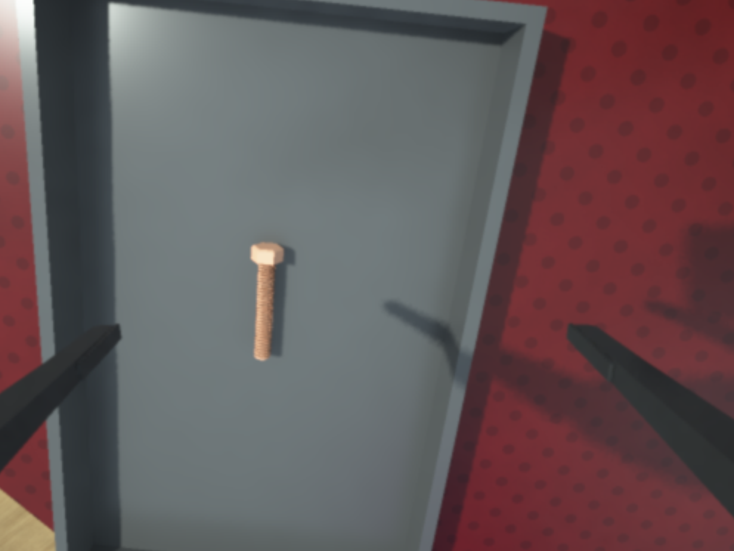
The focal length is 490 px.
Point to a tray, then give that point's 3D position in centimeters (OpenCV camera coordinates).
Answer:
(167, 229), at (-9.2, -2.1, 22.1)

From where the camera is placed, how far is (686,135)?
22.2 centimetres

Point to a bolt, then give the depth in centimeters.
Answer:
[265,294], 22.4 centimeters

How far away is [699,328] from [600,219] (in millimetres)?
77

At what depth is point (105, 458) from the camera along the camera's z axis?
26.2 centimetres

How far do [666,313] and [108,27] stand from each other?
0.282 meters

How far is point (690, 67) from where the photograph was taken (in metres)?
0.212

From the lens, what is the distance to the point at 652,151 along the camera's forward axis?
0.732 feet

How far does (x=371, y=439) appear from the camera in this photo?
0.264 metres

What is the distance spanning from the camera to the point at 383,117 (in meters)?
0.209

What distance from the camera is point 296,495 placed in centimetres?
27.5

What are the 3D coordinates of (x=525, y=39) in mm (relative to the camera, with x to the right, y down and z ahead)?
(56, -85, 178)

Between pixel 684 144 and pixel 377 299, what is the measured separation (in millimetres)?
149

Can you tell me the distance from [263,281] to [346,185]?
0.057 metres

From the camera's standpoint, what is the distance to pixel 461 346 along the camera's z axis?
219mm

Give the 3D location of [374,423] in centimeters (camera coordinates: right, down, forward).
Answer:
(0.3, 7.6, 26.1)
